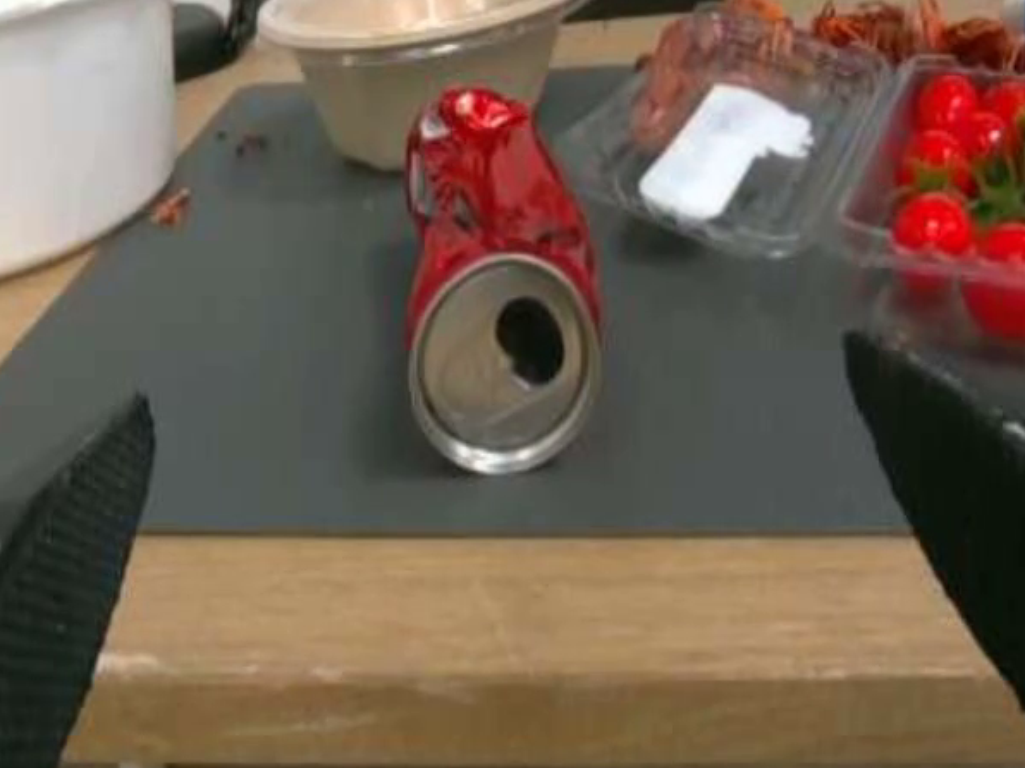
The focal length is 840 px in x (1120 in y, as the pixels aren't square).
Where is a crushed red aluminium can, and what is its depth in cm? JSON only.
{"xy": [503, 306], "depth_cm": 22.9}
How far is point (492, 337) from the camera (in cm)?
23.3
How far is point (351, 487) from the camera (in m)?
0.247
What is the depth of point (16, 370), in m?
0.314
